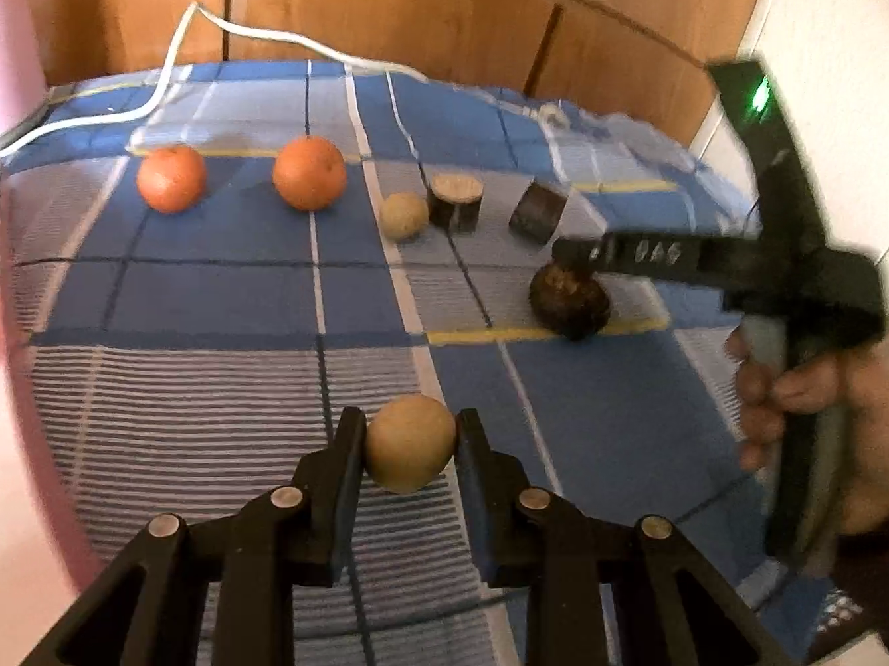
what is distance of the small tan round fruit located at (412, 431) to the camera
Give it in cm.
10.2

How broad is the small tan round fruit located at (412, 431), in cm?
2.7

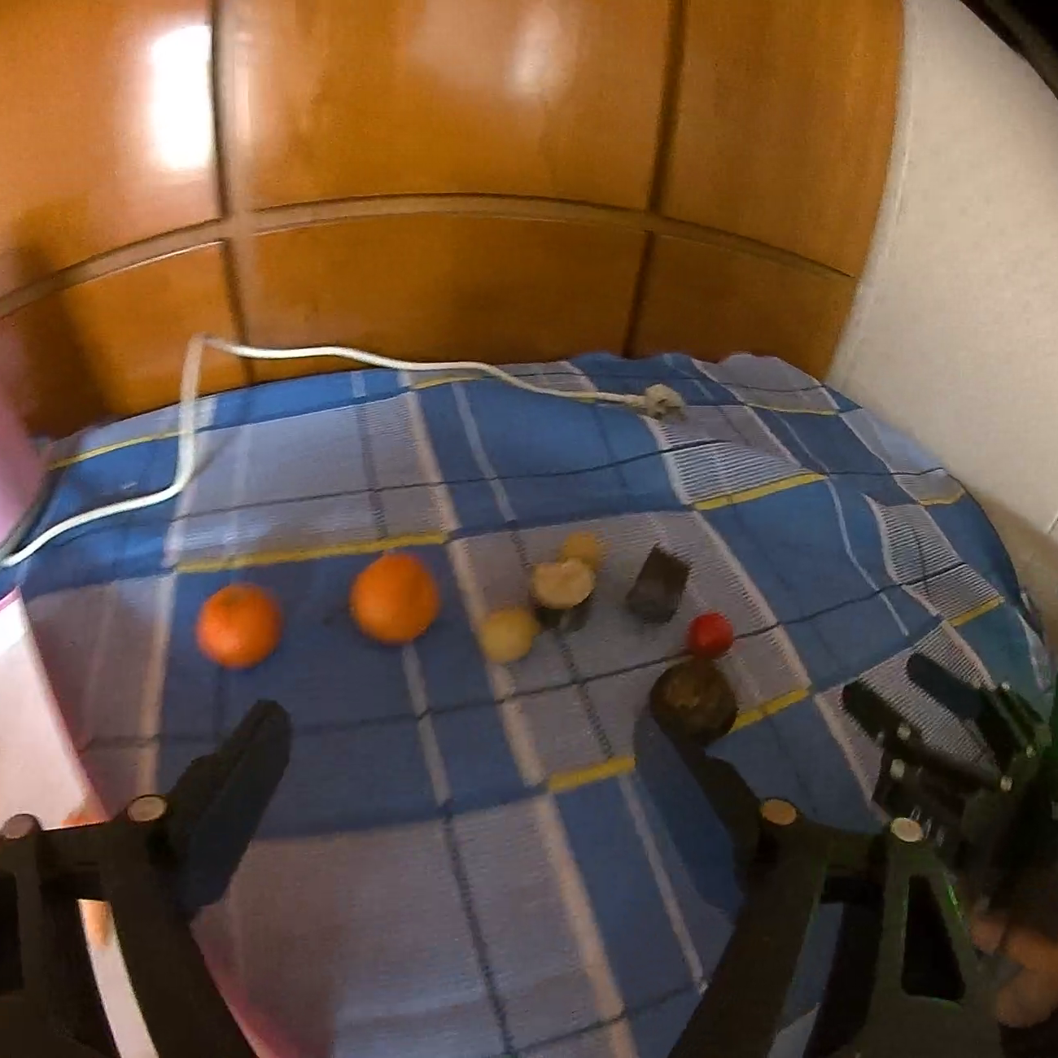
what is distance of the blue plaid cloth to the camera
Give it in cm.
17.2

